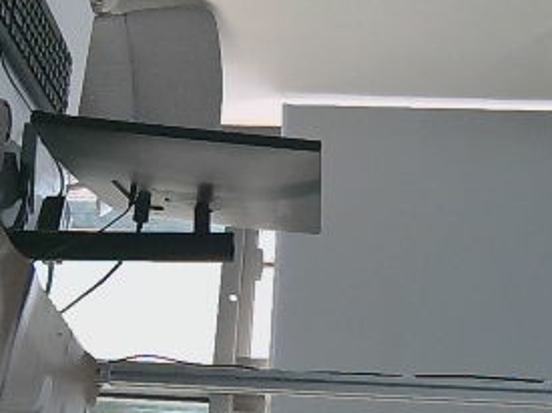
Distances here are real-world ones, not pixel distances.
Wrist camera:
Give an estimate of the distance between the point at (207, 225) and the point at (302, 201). 13cm.
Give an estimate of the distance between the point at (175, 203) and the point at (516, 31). 166cm.
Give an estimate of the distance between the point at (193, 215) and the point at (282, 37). 147cm.
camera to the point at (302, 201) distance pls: 122cm.
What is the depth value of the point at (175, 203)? 128cm.
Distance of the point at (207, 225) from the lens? 125cm.
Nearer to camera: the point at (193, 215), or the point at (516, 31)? The point at (193, 215).
